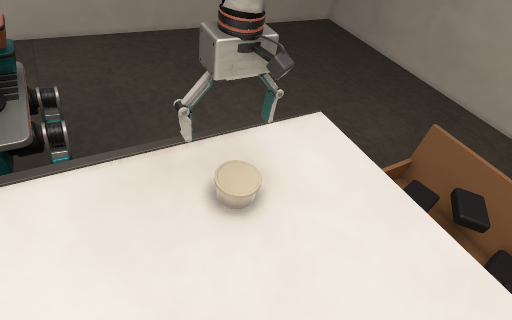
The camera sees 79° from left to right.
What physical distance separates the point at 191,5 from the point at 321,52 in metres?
1.26

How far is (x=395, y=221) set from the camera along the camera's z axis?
27.95 inches

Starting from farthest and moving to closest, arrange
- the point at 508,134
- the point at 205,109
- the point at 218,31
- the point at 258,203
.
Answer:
the point at 508,134, the point at 205,109, the point at 258,203, the point at 218,31

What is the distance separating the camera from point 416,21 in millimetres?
2765

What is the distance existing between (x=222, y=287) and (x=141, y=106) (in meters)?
1.68

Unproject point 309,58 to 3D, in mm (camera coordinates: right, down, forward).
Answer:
(484, -919, 2828)

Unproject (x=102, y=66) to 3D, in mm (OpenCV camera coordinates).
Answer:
(-1100, -670, 2237)

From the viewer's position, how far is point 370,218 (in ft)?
2.31

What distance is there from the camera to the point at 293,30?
3.24m

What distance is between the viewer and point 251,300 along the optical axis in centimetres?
53.7

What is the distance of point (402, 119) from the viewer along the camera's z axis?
91.83 inches

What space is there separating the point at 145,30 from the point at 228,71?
8.738 feet

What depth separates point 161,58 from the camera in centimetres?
243.8

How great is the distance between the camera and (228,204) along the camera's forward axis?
25.87 inches

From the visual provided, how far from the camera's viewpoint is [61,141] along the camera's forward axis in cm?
106.5

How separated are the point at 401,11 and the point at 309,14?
991mm

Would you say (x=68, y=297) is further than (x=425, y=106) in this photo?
No

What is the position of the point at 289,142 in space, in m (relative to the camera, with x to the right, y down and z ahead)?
(0.091, -0.048, 0.852)

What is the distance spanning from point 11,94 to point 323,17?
10.930 ft

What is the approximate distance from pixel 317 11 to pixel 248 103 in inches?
77.62

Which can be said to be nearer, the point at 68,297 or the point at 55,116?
the point at 68,297

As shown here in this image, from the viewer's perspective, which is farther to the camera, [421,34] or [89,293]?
[421,34]

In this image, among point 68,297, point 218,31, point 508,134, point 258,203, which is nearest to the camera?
point 218,31
